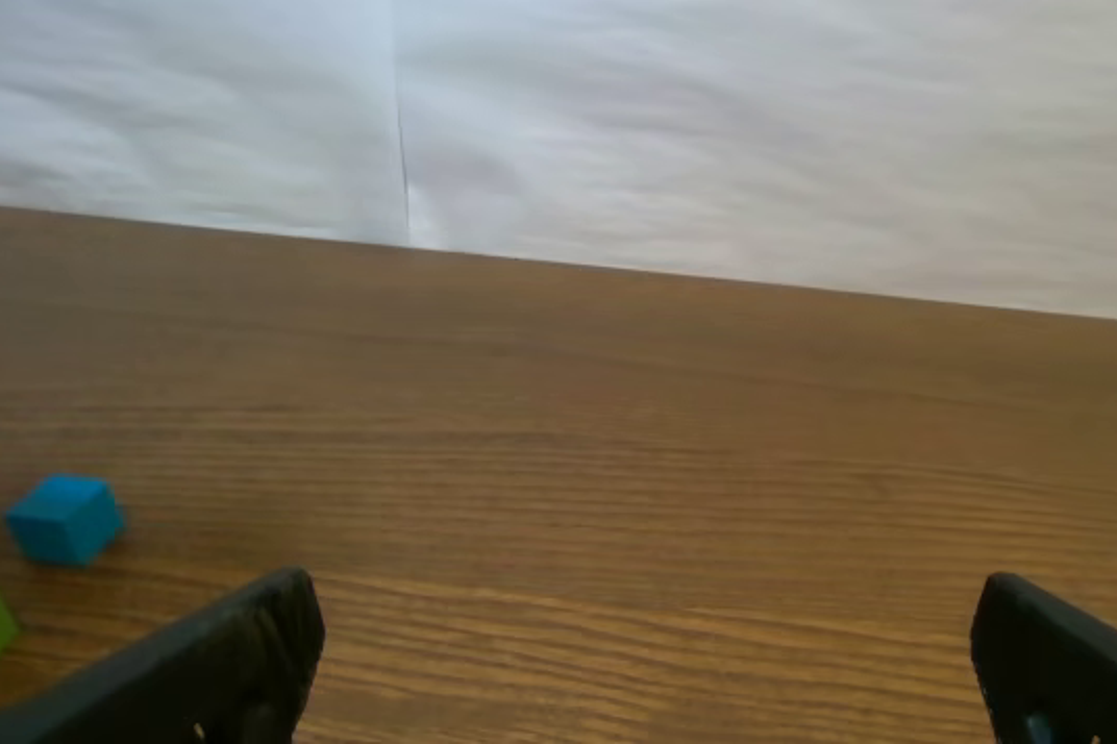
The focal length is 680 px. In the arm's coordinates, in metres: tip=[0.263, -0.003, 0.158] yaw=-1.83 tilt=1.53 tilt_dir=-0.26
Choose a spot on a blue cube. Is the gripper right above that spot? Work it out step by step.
Blue cube: pixel (65, 517)
Where the gripper would land: below the image
Offset right in the image ≈ -0.242 m
Offset up in the image ≈ 0.144 m
Image right, in the arm's axes = (cos(yaw), sin(yaw)) = (cos(-1.83), sin(-1.83)) = (-0.256, -0.967)
Image up, in the arm's axes = (-sin(yaw), cos(yaw)) = (0.967, -0.256)
Move = offset right × image right + offset up × image up = -0.242 × (-0.256, -0.967) + 0.144 × (0.967, -0.256) = (0.201, 0.197) m
New position = tip + move = (0.263, -0.003) + (0.201, 0.197) = (0.464, 0.194) m
Distance to move = √(0.201² + 0.197²) = 0.281 m
Lined up (within 0.02 m)? 0.281 ≥ 0.02, so no
